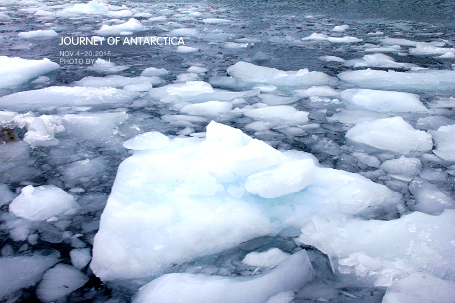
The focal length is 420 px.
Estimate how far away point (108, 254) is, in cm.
269.6
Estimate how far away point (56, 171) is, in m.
3.453
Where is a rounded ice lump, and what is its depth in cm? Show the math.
Location: (215, 201)
Endpoints: (99, 226), (397, 194)
Size in pixels = √((397 - 99)² + (226 - 194)²) = 300 px
Physical size ≈ 218.2 cm
Depth = focal length × physical size / size in pixels = 420 × 218.2 / 300 = 305.5 cm
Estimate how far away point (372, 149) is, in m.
3.759
